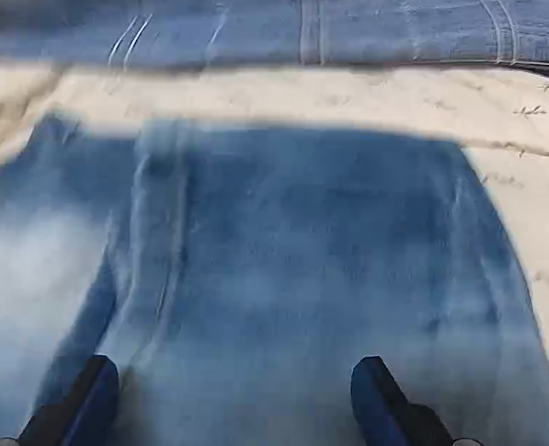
I'm wondering how far point (430, 267) is from point (471, 342). (in cm) Leave out the unit.
Answer: 3.4
Camera distance of point (430, 267), in cm? Leave out the unit.
Answer: 15.5
between point (538, 234) and point (398, 323) which is further from camera
Answer: point (538, 234)
How far off is point (471, 342) from whoever took this picture, in cm? Leave out the unit.
Answer: 13.2
Estimate how far from the lens point (378, 273) is. (in cm) Leave out the unit.
Answer: 15.3
Where along the depth axis is point (517, 239), counting from the camera, in cm? Leave out the unit.
Answer: 19.7
